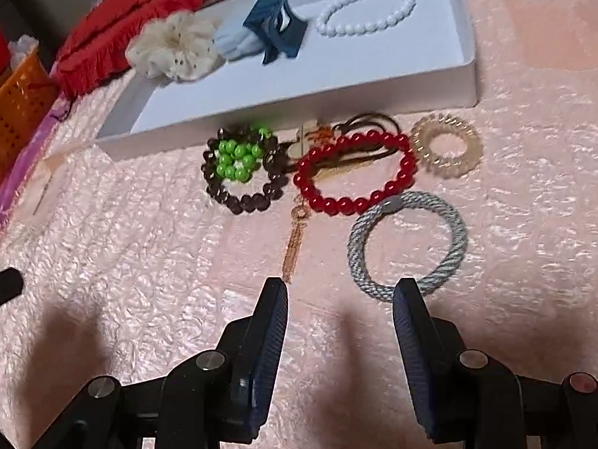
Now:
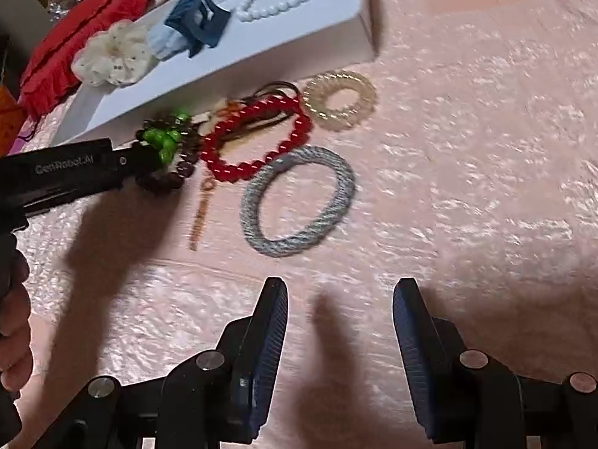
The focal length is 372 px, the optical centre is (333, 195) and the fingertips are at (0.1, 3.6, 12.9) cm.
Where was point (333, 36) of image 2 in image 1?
[439, 75]
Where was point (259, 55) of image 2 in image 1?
[361, 84]
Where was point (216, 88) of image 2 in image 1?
[305, 108]
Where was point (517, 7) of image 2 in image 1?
out of view
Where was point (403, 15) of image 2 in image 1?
[499, 62]
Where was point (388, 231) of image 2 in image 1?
[500, 287]
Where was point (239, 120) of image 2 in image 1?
[335, 149]
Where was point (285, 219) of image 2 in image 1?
[394, 264]
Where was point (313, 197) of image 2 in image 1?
[423, 245]
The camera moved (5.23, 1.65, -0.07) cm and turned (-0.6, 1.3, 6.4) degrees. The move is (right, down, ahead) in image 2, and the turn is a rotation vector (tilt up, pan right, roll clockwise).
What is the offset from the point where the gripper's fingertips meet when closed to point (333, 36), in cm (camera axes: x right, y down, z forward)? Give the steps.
In image 1: (439, 75)
Lens distortion: too large to triangulate
Depth: about 20.3 cm
Right of the camera: about 0.0 cm
Down from the camera: about -9.3 cm
From the fingertips = (right, down, depth) - fingertips = (0.0, -9.3, 20.3) - (0.1, 3.6, 12.9) = (-0.1, -12.9, 7.4) cm
Would the fingertips close on that exact spot? no
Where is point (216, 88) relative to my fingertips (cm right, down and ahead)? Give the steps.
In image 1: (305, 108)
Lens distortion: too large to triangulate
Depth: about 23.6 cm
Right of the camera: about -7.9 cm
Down from the camera: about -7.2 cm
From the fingertips = (right, down, depth) - fingertips = (-7.9, -7.2, 23.6) - (0.1, 3.6, 12.9) = (-8.0, -10.8, 10.7) cm
Would the fingertips close on that exact spot? no
